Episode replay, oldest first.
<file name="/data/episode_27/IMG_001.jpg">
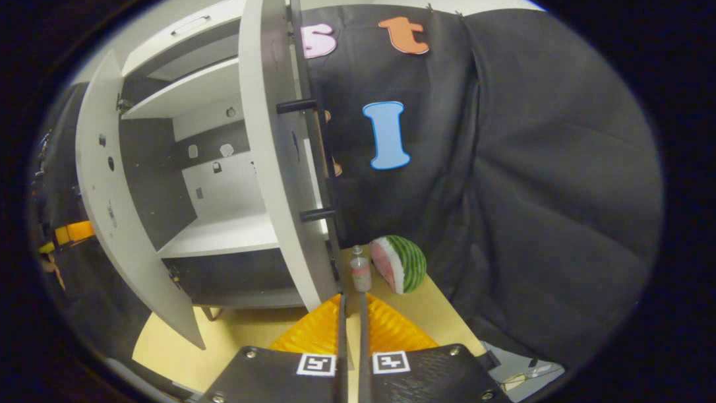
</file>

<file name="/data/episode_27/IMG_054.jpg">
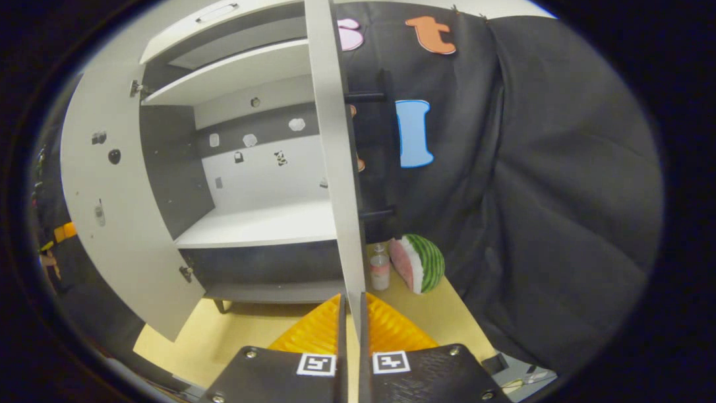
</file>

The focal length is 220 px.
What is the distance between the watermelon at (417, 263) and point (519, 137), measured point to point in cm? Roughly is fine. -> 51 centimeters
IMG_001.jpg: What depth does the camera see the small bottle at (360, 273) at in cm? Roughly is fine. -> 50 centimeters
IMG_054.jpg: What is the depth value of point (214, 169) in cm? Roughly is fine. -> 47 centimeters
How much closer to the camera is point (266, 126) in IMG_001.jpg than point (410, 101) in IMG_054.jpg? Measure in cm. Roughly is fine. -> 42 centimeters
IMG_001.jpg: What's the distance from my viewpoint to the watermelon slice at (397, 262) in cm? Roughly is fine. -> 49 centimeters
